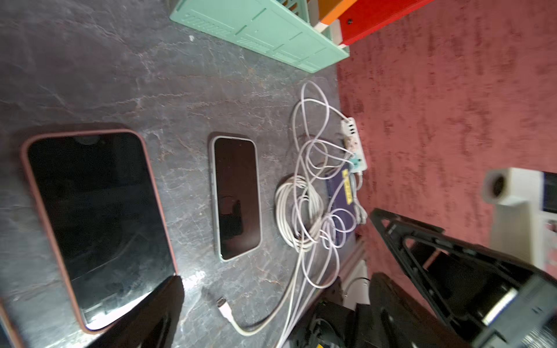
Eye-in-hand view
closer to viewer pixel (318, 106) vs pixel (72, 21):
pixel (72, 21)
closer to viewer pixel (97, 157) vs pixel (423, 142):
pixel (97, 157)
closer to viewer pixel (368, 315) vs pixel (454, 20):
pixel (368, 315)
